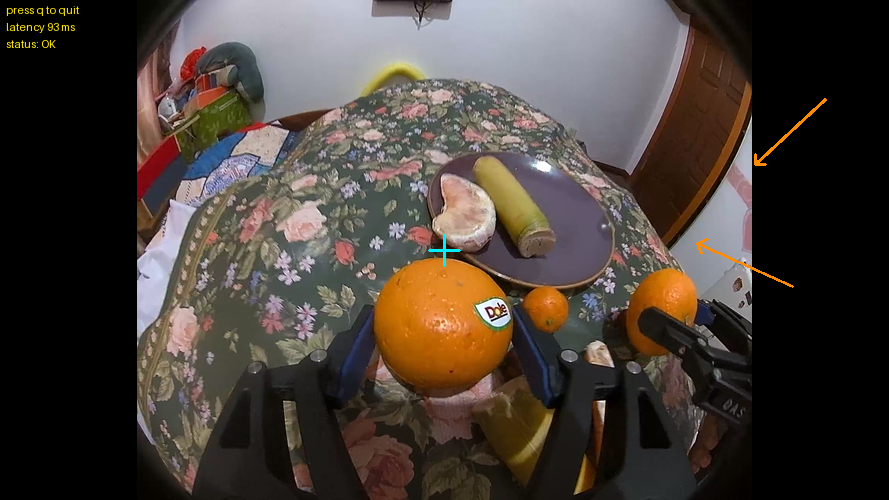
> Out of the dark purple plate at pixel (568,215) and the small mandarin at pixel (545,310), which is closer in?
small mandarin
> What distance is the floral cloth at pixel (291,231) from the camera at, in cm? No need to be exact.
16
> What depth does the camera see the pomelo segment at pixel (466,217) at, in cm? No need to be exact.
18
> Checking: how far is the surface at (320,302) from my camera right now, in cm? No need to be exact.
14
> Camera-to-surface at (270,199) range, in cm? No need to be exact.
19
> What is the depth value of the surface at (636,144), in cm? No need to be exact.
152
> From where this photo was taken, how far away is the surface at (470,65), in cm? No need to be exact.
106
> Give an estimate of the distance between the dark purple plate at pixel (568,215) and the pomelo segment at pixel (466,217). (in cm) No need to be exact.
13
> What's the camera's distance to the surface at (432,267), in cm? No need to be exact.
11
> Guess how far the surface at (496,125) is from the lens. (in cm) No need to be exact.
44
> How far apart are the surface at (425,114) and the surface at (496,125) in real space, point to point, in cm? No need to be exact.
15
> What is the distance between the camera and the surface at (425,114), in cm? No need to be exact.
43
